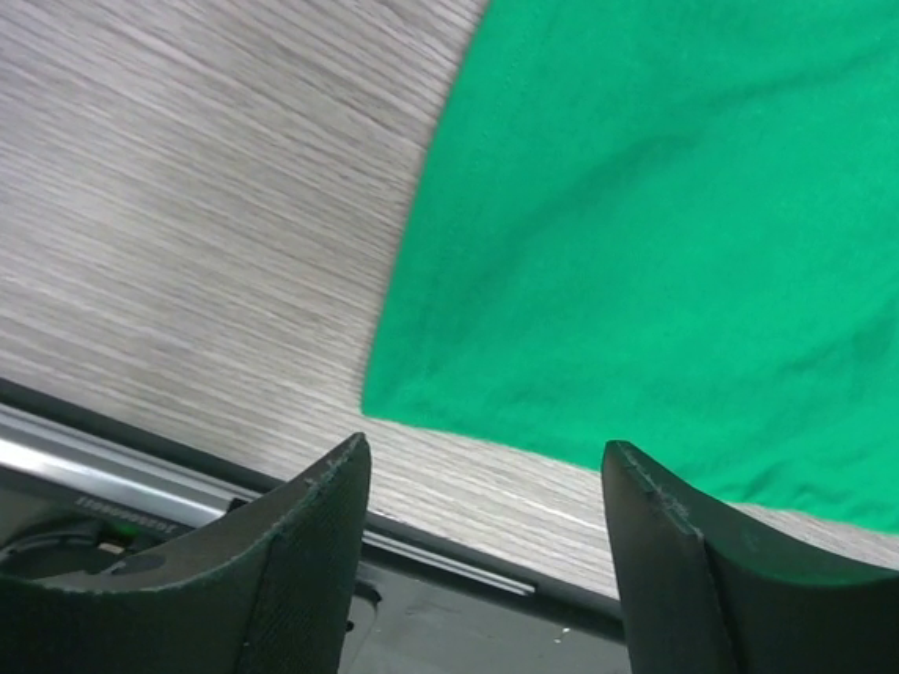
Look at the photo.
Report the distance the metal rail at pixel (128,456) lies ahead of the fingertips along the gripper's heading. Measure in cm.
3.9 cm

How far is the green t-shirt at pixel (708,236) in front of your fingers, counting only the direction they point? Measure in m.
0.100 m

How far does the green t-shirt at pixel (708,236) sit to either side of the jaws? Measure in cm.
7.8 cm right

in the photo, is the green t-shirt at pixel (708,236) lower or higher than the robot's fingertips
higher

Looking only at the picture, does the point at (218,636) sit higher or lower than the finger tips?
lower

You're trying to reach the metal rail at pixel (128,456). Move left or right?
left

